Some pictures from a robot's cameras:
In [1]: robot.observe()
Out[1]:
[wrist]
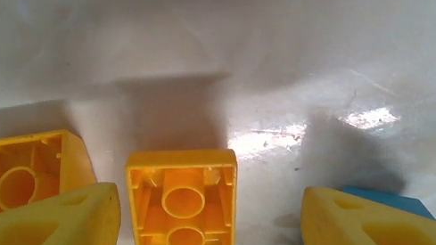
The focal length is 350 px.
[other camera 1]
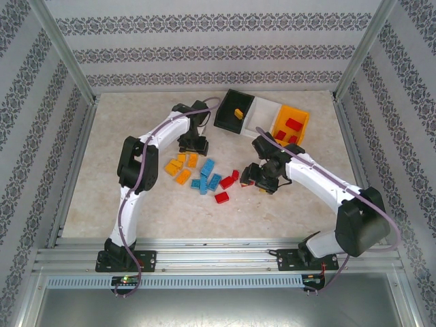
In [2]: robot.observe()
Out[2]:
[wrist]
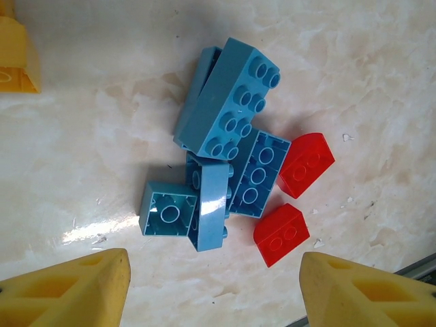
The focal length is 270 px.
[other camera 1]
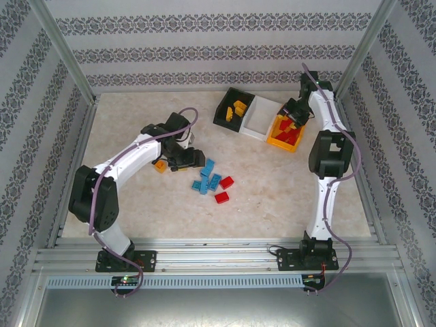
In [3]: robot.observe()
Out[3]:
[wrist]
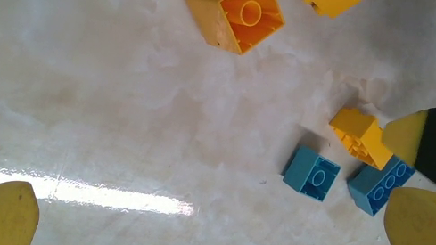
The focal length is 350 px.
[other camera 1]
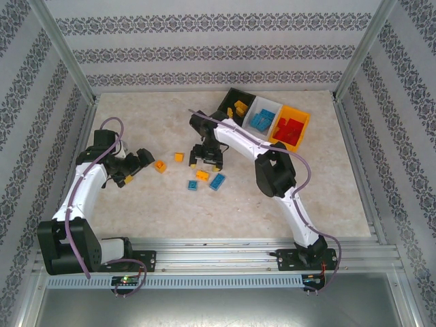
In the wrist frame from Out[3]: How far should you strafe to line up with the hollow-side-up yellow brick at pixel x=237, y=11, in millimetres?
The left/right gap between the gripper fingers and the hollow-side-up yellow brick at pixel x=237, y=11 measures 12 mm right.
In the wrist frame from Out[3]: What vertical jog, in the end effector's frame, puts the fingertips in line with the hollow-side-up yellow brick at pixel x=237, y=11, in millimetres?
Seen from the wrist camera, the hollow-side-up yellow brick at pixel x=237, y=11 sits off the gripper axis vertically, at 23 mm up.
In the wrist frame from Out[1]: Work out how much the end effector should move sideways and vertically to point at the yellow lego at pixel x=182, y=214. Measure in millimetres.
The end effector points straight at the yellow lego at pixel x=182, y=214 after shifting 9 mm left and 15 mm down.
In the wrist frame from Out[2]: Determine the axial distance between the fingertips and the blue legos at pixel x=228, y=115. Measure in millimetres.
The approach depth from the fingertips to the blue legos at pixel x=228, y=115 is about 73 mm.
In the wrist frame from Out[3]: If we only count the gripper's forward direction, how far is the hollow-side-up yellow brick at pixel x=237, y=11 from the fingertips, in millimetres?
In the gripper's forward direction, the gap from the tips to the hollow-side-up yellow brick at pixel x=237, y=11 measures 105 mm.
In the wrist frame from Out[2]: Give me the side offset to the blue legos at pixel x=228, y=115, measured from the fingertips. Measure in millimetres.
Measured sideways from the fingers, the position of the blue legos at pixel x=228, y=115 is 7 mm right.
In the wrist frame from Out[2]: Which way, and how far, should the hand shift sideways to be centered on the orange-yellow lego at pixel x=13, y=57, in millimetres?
The arm's lateral step to align the jaws with the orange-yellow lego at pixel x=13, y=57 is 85 mm left.
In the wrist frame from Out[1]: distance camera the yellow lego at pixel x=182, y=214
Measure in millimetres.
The depth at the yellow lego at pixel x=182, y=214 is 109 mm.
